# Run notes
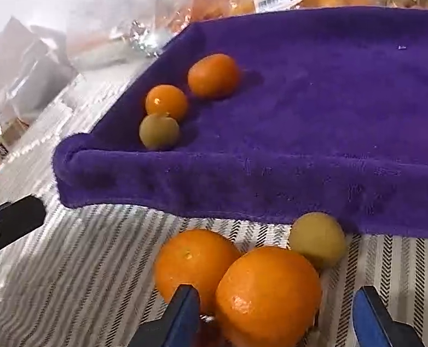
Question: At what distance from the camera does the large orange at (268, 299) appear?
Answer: I'd estimate 10.6 cm.

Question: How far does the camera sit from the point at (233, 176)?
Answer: Roughly 16.1 cm.

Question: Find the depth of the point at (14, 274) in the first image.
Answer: I'd estimate 21.7 cm.

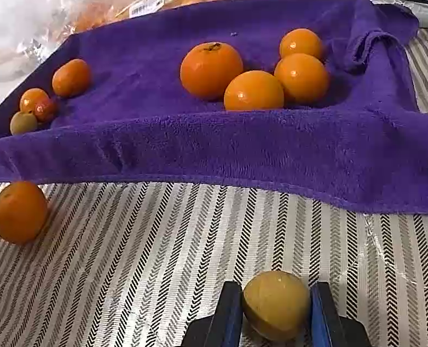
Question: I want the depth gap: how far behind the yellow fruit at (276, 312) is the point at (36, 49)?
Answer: Around 31.7 cm, I think.

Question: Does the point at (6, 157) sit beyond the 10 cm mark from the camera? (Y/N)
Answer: Y

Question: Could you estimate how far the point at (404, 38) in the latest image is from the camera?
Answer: The depth is 23.9 cm.

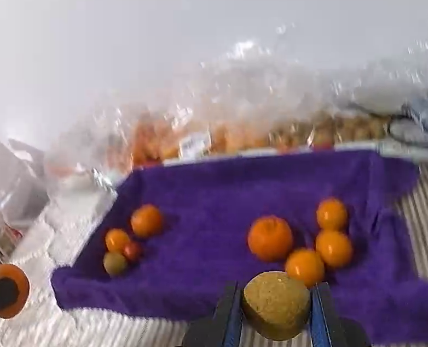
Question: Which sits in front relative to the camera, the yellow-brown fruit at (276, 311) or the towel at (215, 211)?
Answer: I'd say the yellow-brown fruit.

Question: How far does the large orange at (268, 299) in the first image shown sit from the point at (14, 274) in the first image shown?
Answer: The distance is about 20.9 cm.

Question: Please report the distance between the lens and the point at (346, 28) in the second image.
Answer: Somewhere near 24.2 cm.

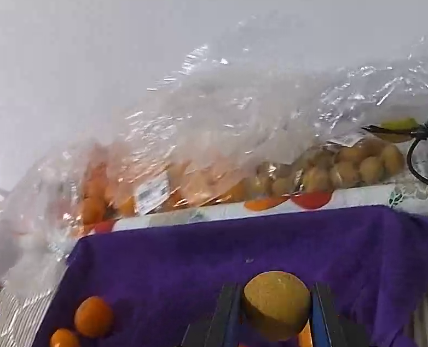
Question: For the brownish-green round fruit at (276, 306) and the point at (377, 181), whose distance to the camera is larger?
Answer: The point at (377, 181) is farther.

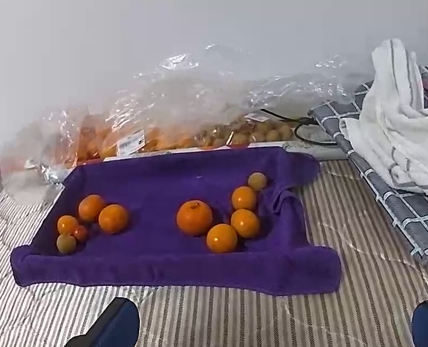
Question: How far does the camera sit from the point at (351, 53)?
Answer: It's about 56.1 cm away.

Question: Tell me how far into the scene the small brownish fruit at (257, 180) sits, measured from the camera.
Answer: That's 43.9 cm.

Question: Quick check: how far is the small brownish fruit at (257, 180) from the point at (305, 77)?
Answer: Best guess: 17.5 cm.

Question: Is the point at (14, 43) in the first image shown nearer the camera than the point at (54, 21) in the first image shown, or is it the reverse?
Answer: That would be the point at (14, 43) in the first image shown.

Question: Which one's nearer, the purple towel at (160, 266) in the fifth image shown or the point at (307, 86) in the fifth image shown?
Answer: The purple towel at (160, 266) in the fifth image shown is closer.

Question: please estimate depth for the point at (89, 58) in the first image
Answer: Roughly 45.4 cm from the viewpoint.

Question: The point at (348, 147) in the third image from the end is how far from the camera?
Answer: 39.1 cm.

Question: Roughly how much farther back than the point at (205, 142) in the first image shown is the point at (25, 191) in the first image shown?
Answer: Close to 6.6 cm.

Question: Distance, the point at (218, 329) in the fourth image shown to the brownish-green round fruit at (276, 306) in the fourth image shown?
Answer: The distance is about 2.7 cm.

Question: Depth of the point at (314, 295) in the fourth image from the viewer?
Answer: It's roughly 10.4 cm from the lens.

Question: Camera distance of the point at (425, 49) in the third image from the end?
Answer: 35.6 cm from the camera.

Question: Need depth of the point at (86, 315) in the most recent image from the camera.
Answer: 33.3 cm or so.

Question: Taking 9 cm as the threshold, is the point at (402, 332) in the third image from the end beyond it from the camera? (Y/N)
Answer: Y

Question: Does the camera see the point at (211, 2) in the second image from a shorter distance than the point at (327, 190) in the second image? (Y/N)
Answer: N

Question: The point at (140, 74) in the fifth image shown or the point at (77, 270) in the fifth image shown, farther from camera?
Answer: It would be the point at (140, 74) in the fifth image shown.

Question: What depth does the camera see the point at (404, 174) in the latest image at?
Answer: Around 34.9 cm.

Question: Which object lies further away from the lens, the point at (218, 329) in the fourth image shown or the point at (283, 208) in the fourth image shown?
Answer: The point at (283, 208) in the fourth image shown.

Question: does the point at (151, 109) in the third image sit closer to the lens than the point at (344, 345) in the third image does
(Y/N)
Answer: N

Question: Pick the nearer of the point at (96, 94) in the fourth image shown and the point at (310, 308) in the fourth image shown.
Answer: That would be the point at (310, 308) in the fourth image shown.

